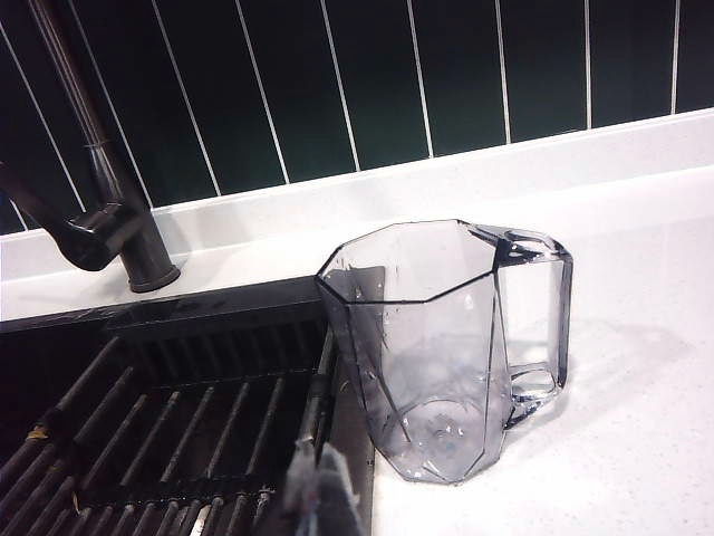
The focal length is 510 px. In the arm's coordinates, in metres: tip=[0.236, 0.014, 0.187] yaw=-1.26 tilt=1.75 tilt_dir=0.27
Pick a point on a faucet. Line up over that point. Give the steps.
Faucet: at (123, 229)
Spot straight below the gripper: below the picture
Error right in the picture ~ -0.220 m
Error up in the picture ~ 0.353 m
Picture right, in the arm's axes = (cos(yaw), sin(yaw)) = (cos(-1.26), sin(-1.26)) = (0.306, -0.952)
Picture up, in the arm's axes = (-sin(yaw), cos(yaw)) = (0.952, 0.306)
Move = error right * picture right + error up * picture up = -0.220 * (0.306, -0.952) + 0.353 * (0.952, 0.306) = (0.269, 0.317) m
New position = tip + move = (0.236, 0.014) + (0.269, 0.317) = (0.505, 0.331) m
Length of the move = sqrt(0.269**2 + 0.317**2) = 0.416 m
Lined up already (within 0.02 m)? 0.416 >= 0.02, so no
